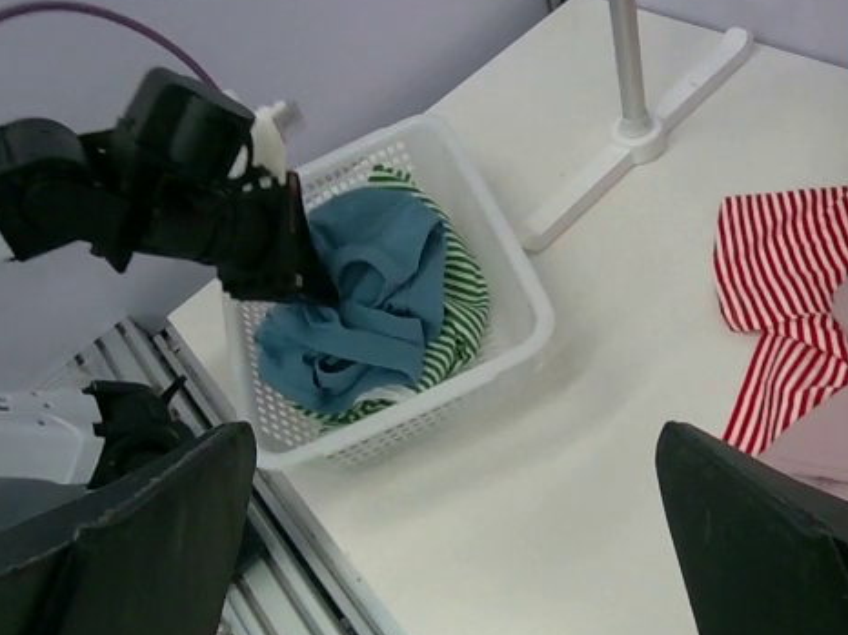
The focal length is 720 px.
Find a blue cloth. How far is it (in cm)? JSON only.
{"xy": [379, 241], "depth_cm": 63.2}
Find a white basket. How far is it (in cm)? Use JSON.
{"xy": [421, 144], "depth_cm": 74.5}
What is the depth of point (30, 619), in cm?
7.2
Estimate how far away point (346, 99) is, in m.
0.902
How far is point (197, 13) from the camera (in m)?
0.738
